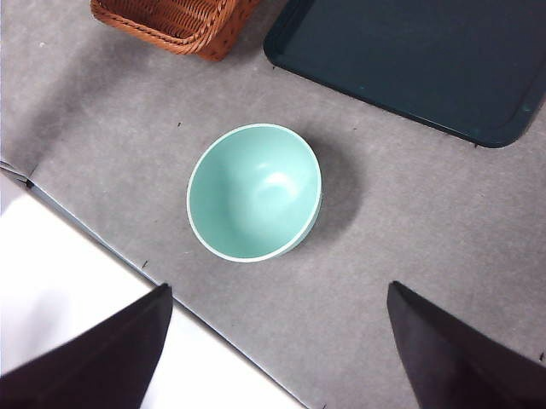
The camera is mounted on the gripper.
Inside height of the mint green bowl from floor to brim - 53 millimetres
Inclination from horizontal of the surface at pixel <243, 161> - 62°
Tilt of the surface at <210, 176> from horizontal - 65°
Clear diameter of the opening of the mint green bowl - 114 millimetres
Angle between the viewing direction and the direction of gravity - 26°
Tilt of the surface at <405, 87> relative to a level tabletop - 1°
